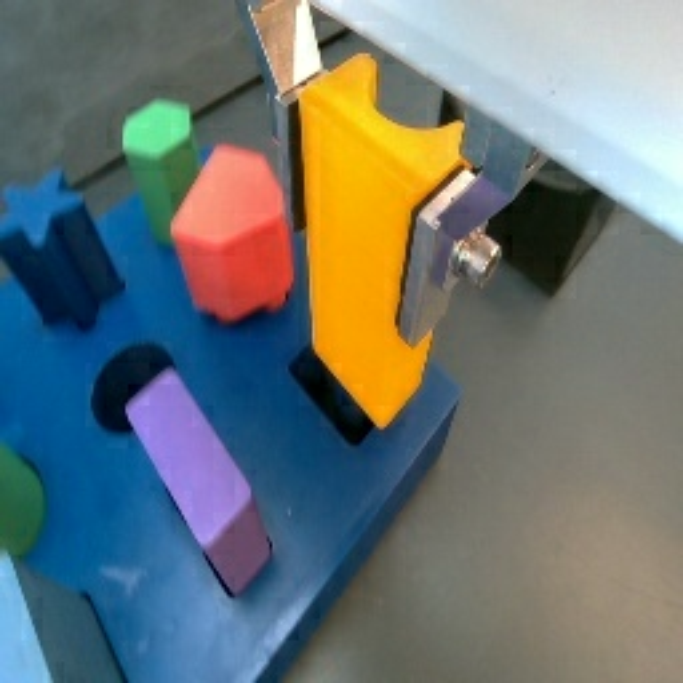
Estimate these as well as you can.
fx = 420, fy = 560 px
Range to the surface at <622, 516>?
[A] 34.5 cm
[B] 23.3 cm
[B] 23.3 cm
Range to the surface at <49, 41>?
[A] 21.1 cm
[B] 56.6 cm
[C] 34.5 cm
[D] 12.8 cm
[C] 34.5 cm
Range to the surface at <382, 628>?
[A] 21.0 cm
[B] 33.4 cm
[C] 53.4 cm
[A] 21.0 cm
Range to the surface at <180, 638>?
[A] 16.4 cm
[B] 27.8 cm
[A] 16.4 cm
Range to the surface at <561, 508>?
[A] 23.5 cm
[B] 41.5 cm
[A] 23.5 cm
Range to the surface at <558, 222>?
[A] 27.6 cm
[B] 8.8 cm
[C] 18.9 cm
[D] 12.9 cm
[A] 27.6 cm
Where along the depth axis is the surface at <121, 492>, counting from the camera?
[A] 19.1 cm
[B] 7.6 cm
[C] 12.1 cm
[A] 19.1 cm
